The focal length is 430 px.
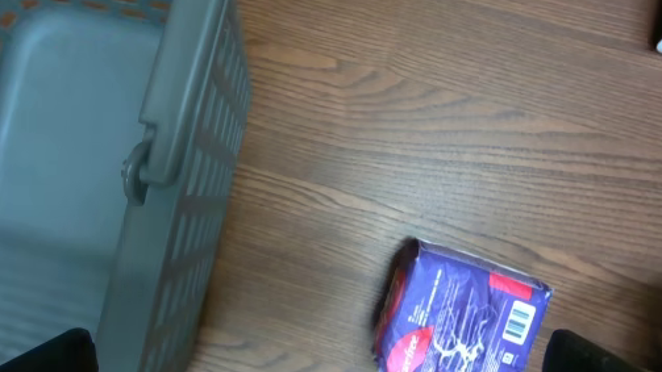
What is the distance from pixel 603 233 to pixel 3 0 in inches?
22.97

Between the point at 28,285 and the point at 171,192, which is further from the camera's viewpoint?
the point at 28,285

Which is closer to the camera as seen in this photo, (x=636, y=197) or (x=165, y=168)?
(x=165, y=168)

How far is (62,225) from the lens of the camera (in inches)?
15.77

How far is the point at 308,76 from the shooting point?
1.381 ft

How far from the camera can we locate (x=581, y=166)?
417mm

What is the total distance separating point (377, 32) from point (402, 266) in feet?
0.745

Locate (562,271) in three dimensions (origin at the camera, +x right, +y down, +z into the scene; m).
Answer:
(0.219, 0.081, 0.410)

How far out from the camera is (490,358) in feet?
1.134

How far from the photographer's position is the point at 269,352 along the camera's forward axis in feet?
1.316

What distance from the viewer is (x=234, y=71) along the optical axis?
0.978ft

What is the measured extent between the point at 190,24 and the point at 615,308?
44.1cm

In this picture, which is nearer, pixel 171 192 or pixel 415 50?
pixel 171 192

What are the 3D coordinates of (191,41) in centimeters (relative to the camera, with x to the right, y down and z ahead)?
(-5.6, -5.8, 17.0)

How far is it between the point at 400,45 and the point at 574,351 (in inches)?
15.09

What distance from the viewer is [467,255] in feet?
1.308

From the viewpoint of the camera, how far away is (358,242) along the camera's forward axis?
0.409m

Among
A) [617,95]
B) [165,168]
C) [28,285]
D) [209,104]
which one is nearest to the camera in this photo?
[165,168]

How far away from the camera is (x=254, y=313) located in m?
0.403

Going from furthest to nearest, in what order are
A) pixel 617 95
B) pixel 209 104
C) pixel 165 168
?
pixel 617 95 > pixel 209 104 > pixel 165 168

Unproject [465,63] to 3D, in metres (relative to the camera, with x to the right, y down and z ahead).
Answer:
(0.129, -0.118, 0.424)

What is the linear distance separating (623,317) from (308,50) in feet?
1.291

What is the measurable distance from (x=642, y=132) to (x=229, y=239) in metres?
0.410
